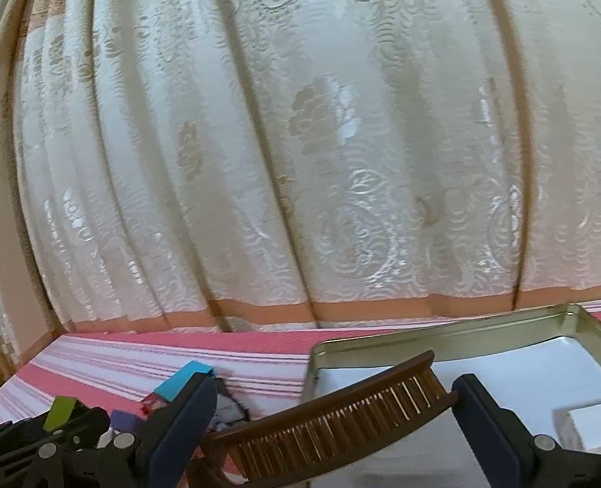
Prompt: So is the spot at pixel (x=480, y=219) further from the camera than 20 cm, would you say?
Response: Yes

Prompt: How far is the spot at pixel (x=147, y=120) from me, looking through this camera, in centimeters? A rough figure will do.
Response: Roughly 40 cm.

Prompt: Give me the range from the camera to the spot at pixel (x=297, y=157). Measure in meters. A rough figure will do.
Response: Depth: 0.35 m.

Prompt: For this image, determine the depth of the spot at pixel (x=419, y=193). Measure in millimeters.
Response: Approximately 331 mm.

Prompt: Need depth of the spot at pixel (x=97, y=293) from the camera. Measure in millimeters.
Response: The camera is 492 mm from the spot at pixel (x=97, y=293).

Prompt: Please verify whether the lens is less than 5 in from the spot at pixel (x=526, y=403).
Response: No

